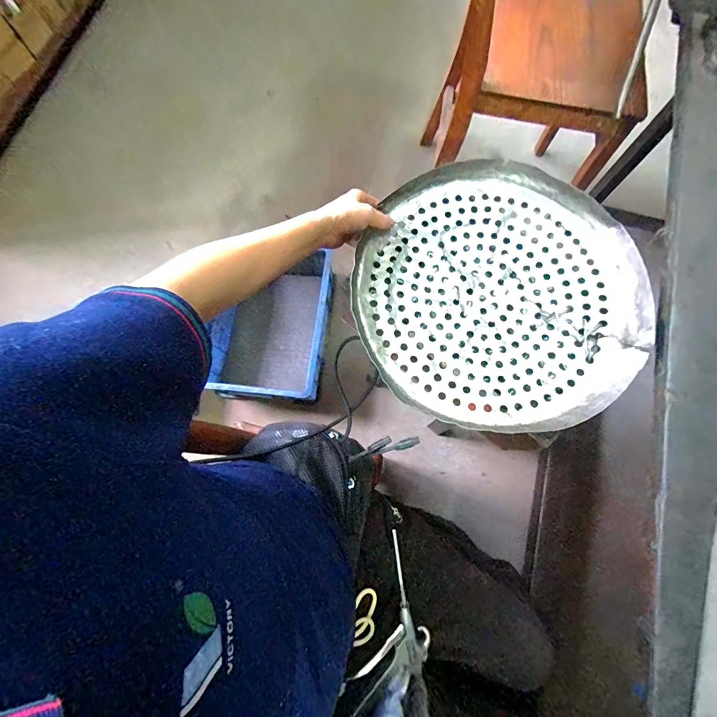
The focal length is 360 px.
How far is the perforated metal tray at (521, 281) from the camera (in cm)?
50.0
